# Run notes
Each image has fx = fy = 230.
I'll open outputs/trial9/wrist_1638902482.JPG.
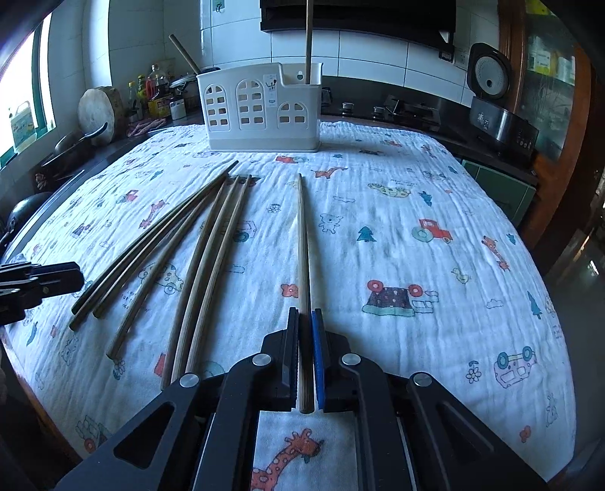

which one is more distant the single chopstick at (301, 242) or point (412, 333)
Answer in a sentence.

Between point (412, 333) and the single chopstick at (301, 242), the one that lies farther from the camera is the single chopstick at (301, 242).

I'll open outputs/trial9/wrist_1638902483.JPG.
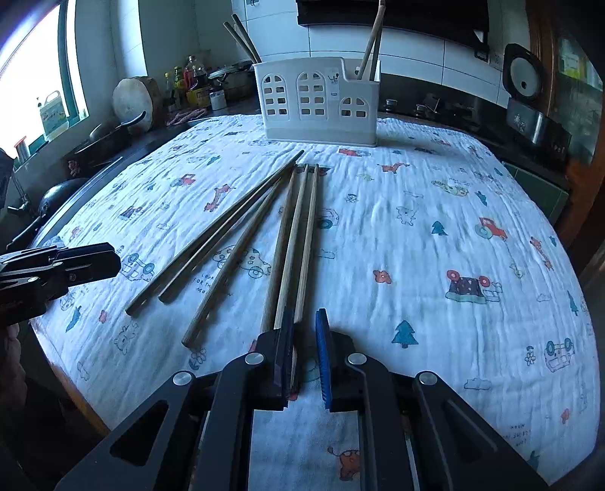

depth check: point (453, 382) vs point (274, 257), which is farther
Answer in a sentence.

Between point (453, 382) and point (274, 257), the object deeper in the scene is point (274, 257).

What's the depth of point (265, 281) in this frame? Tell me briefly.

In camera coordinates, point (265, 281) has a depth of 0.155 m.

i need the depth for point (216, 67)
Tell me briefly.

Point (216, 67) sits 0.924 m from the camera.

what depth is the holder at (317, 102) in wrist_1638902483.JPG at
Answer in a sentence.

The range from the camera to the holder at (317, 102) in wrist_1638902483.JPG is 0.288 m.

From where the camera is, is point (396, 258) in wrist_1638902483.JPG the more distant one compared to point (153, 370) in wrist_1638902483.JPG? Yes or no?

yes

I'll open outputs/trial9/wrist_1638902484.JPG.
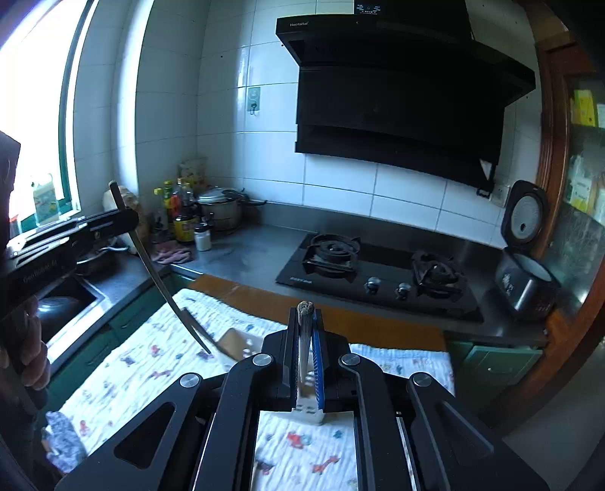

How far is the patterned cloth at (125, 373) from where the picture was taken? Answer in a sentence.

The camera is separated from the patterned cloth at (125, 373) by 0.363 m.

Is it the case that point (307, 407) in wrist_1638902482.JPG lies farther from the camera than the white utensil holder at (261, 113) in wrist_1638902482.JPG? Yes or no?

no

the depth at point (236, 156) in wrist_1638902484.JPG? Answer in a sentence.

The camera is separated from point (236, 156) in wrist_1638902484.JPG by 1.092 m.

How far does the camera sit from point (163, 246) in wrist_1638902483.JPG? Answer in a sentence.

Point (163, 246) in wrist_1638902483.JPG has a depth from the camera of 0.192 m.

